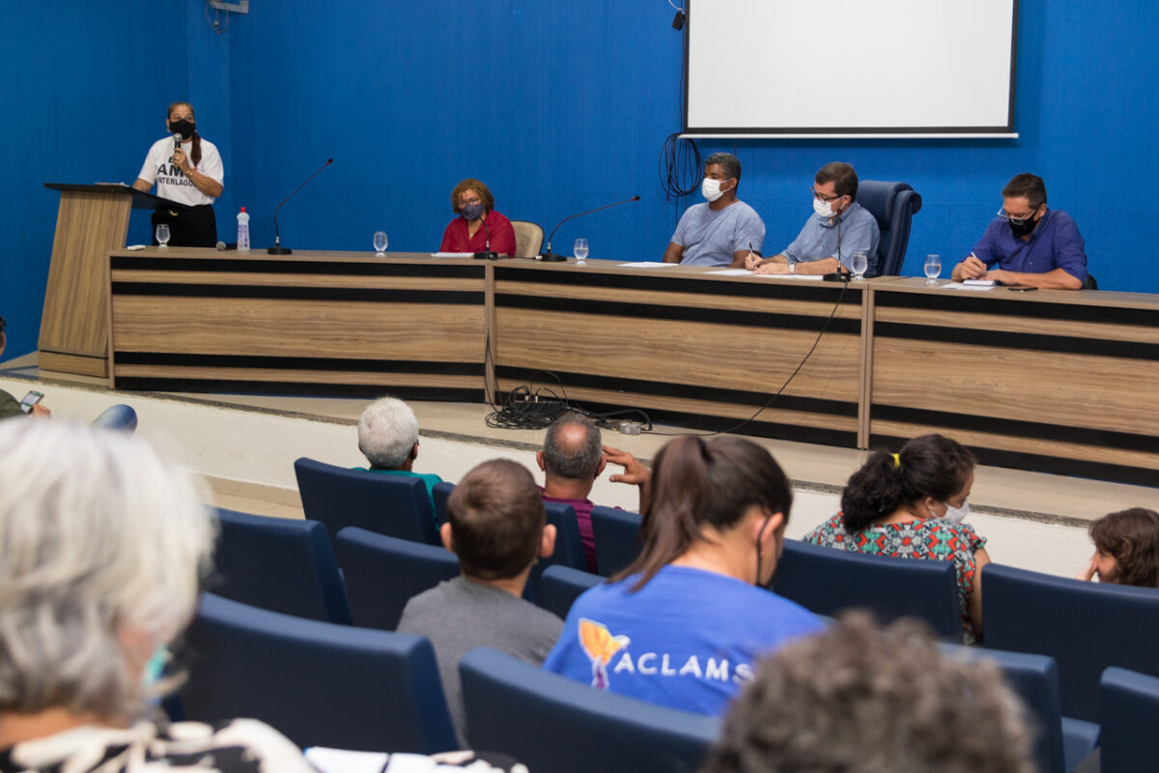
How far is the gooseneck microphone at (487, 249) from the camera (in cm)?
561.3
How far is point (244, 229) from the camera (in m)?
5.688
